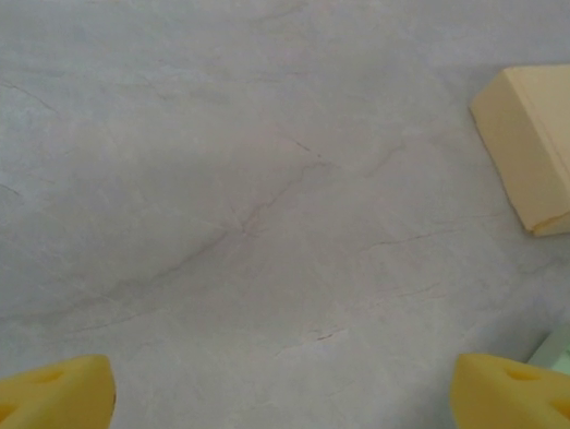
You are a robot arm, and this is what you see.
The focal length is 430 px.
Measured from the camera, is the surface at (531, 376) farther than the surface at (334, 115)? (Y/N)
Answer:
N
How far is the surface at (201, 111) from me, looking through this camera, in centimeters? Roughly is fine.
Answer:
26
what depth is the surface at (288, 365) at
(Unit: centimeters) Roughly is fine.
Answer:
22
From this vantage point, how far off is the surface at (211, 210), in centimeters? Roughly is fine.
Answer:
24
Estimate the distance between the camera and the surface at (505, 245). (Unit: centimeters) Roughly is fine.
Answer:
27
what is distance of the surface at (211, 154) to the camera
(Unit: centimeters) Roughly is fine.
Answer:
25
